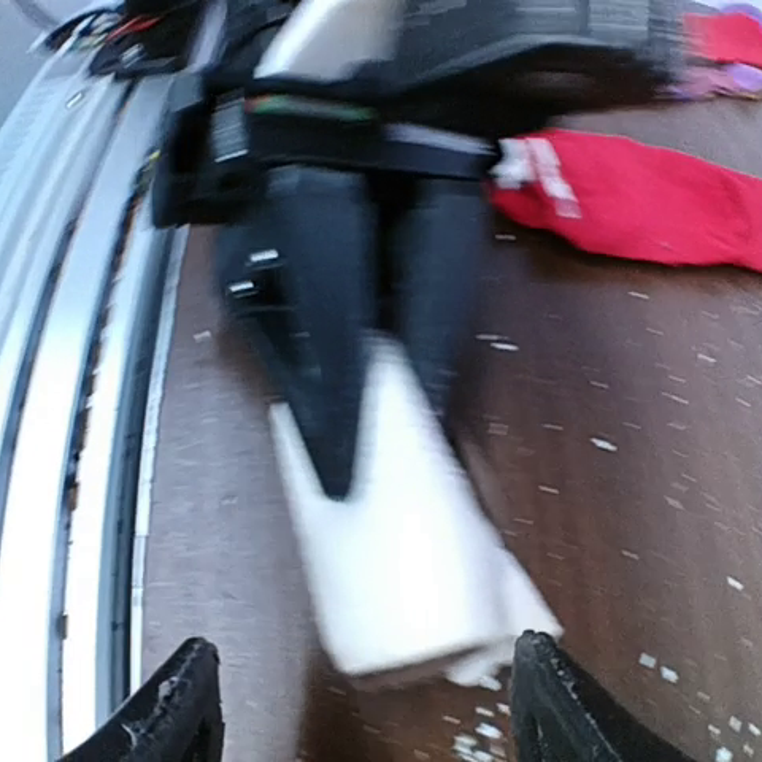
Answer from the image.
### Along the gripper's pointing direction, how far is the fingertip plane from the red sock at pixel [629, 199]?
0.163 m

### In the wrist camera image, does the gripper need to move up or down to point straight at the red sock at pixel [629, 199]?
up

### Exercise: find the lateral displacement from the fingertips to the red sock at pixel [629, 199].
0.119 m to the right

